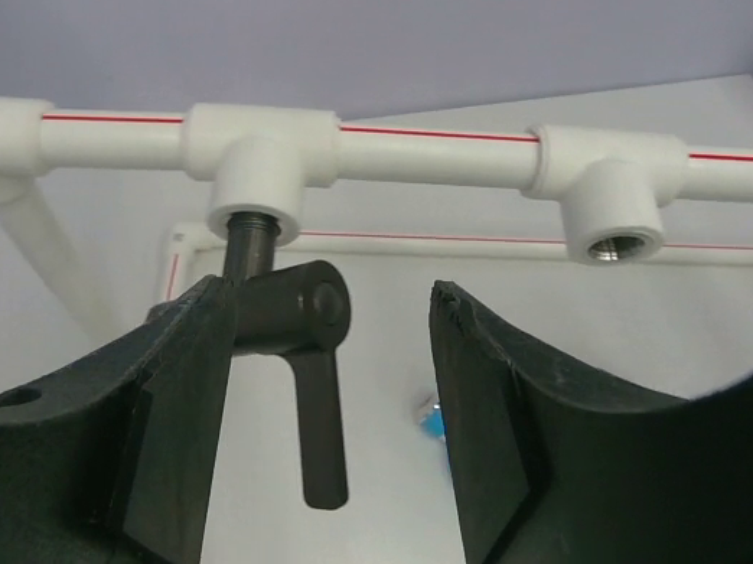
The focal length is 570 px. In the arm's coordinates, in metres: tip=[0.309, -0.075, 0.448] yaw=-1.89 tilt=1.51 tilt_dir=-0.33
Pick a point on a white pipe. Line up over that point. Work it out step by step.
White pipe: pixel (28, 218)
Where the gripper would land: (325, 364)
Offset right in the image ~ -0.146 m
Offset up in the image ~ 0.094 m
Image right, in the arm's axes = (cos(yaw), sin(yaw)) = (cos(-1.89), sin(-1.89)) = (-0.314, -0.949)
Image up, in the arm's axes = (-sin(yaw), cos(yaw)) = (0.949, -0.314)
Move = offset right * image right + offset up * image up = -0.146 * (-0.314, -0.949) + 0.094 * (0.949, -0.314) = (0.135, 0.109) m
Target = tip + move = (0.309, -0.075) + (0.135, 0.109) = (0.444, 0.034) m
Distance to move = sqrt(0.135**2 + 0.109**2) = 0.174 m
Lined up before moving (within 0.02 m)? 0.174 >= 0.02, so no
